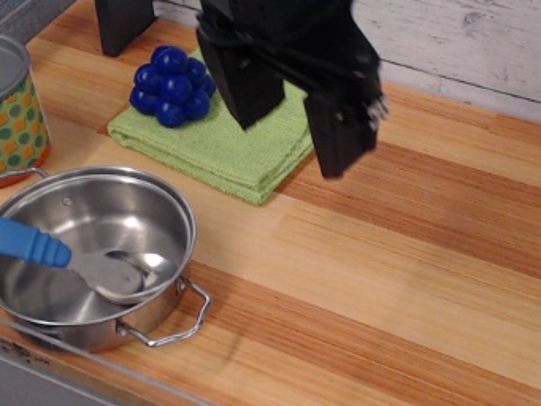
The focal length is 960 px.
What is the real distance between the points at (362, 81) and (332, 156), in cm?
4.0
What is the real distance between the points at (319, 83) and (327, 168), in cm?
3.9
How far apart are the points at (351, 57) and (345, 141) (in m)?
0.05
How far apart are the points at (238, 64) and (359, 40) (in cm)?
7.2
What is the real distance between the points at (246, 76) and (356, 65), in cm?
8.2
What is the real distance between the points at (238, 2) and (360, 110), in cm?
6.0
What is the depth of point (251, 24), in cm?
36.1
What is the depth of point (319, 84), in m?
0.37
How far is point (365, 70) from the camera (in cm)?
33.9
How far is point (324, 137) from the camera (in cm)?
37.0
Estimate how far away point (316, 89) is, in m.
0.36
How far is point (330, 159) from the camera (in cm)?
38.0
